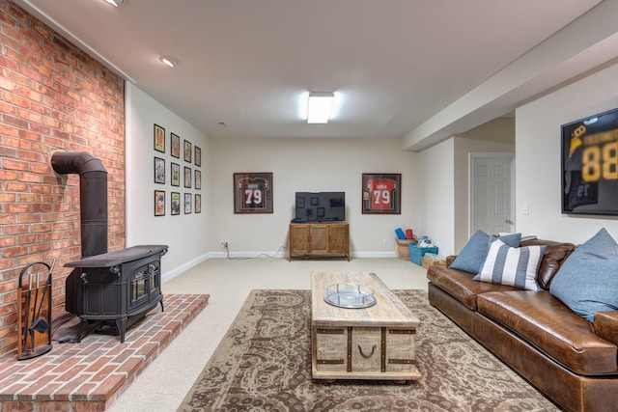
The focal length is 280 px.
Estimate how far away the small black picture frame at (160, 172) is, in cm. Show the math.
Edges: (159, 157), (159, 183)
True size ≈ 36.4 cm
Size in pixels = 183 - 157 = 26 px
Depth = focal length × true size / size in pixels = 280 × 36.4 / 26 = 392.0 cm
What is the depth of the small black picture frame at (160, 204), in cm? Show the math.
Edges: (159, 190), (159, 216)
True size ≈ 36.5 cm
Size in pixels = 216 - 190 = 26 px
Depth = focal length × true size / size in pixels = 280 × 36.5 / 26 = 393.1 cm
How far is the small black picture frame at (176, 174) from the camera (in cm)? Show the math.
Edges: (175, 163), (175, 186)
True size ≈ 36.7 cm
Size in pixels = 186 - 163 = 23 px
Depth = focal length × true size / size in pixels = 280 × 36.7 / 23 = 446.8 cm
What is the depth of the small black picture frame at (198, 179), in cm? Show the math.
Edges: (198, 169), (197, 190)
True size ≈ 39.0 cm
Size in pixels = √((198 - 197)² + (190 - 169)²) = 21 px
Depth = focal length × true size / size in pixels = 280 × 39.0 / 21 = 520.0 cm
